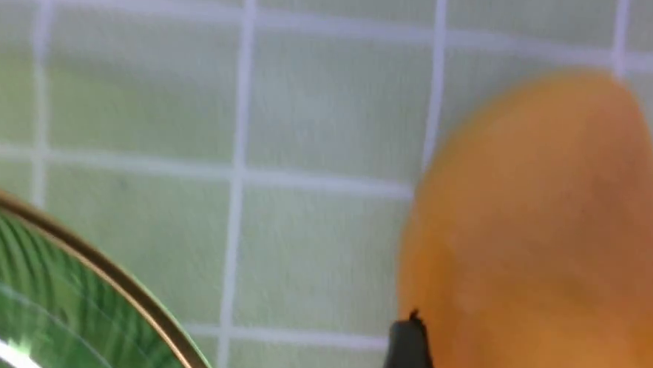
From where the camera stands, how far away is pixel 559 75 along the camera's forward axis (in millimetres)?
176

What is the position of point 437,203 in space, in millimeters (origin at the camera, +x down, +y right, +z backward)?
(5, 29, -176)

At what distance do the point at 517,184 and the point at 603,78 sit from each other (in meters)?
0.035

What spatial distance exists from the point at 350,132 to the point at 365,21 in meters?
0.029

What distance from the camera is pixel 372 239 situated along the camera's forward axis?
174 millimetres

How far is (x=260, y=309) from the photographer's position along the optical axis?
0.571 ft

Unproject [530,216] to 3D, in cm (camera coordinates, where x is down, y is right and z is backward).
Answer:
(0.9, 5.4, -17.8)

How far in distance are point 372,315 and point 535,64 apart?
0.257 ft

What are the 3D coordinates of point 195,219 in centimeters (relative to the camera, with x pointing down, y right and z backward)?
(0.9, -3.3, -17.2)

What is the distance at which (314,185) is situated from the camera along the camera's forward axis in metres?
0.173

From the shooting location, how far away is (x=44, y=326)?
0.534 ft

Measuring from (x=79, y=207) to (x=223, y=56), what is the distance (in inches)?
2.08

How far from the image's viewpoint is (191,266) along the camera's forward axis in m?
0.173

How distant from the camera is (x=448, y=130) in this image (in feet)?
0.574

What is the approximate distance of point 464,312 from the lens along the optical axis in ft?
0.581

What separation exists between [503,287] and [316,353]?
5.3 centimetres

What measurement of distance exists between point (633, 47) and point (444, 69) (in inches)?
1.97

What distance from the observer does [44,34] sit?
168 millimetres
